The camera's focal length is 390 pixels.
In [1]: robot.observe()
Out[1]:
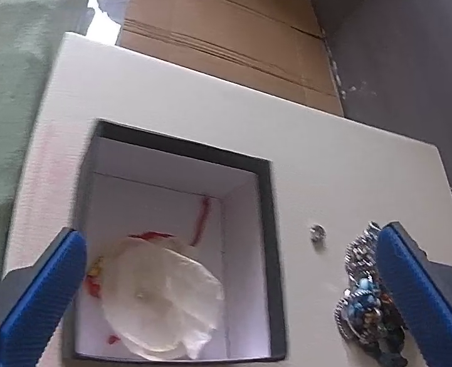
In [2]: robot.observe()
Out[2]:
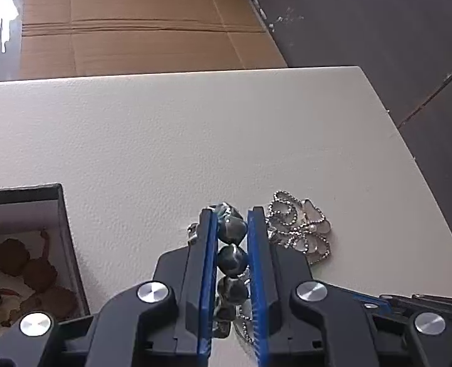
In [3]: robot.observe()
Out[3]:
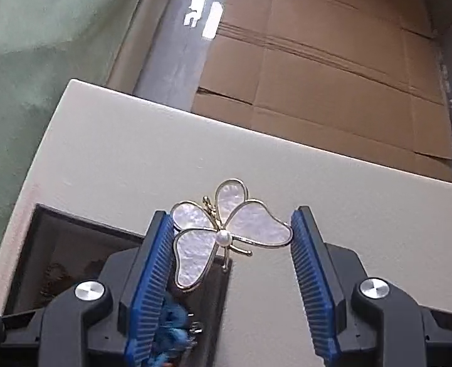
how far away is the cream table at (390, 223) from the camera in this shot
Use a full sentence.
The camera is separated from the cream table at (390, 223) by 0.287 meters.

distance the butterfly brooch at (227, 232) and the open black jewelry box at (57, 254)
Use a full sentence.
The distance from the butterfly brooch at (227, 232) to the open black jewelry box at (57, 254) is 0.127 meters.

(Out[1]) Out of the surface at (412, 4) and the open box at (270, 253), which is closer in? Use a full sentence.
Comparing the surface at (412, 4) and the open box at (270, 253), the smaller distance from the camera belongs to the open box at (270, 253).

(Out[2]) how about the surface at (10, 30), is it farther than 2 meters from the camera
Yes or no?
no

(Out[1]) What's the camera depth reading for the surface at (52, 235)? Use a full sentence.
Judging by eye, the surface at (52, 235) is 0.205 meters from the camera.

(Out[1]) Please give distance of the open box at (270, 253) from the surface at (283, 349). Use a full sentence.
Measured point to point, the open box at (270, 253) and the surface at (283, 349) are 0.054 meters apart.

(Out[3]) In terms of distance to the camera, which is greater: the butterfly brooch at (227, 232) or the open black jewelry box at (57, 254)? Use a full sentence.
In terms of distance to the camera, between the butterfly brooch at (227, 232) and the open black jewelry box at (57, 254) the larger belongs to the open black jewelry box.

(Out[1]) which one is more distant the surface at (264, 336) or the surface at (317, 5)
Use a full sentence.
Comparing the surface at (264, 336) with the surface at (317, 5), the object at greater depth is the surface at (317, 5).

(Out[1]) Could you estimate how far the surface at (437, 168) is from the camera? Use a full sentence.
The distance between the lens and the surface at (437, 168) is 0.426 meters.

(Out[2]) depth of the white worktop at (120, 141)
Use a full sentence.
Along the camera's viewing axis, the white worktop at (120, 141) is 0.252 meters out.

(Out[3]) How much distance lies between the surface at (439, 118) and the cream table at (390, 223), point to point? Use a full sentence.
The 3D distance between the surface at (439, 118) and the cream table at (390, 223) comes to 0.825 meters.

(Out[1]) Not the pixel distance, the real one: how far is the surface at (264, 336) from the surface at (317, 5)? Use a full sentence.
The 3D distance between the surface at (264, 336) and the surface at (317, 5) comes to 1.402 meters.

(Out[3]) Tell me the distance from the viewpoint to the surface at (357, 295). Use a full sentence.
The range from the camera to the surface at (357, 295) is 0.080 meters.

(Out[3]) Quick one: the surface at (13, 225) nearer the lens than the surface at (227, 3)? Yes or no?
yes

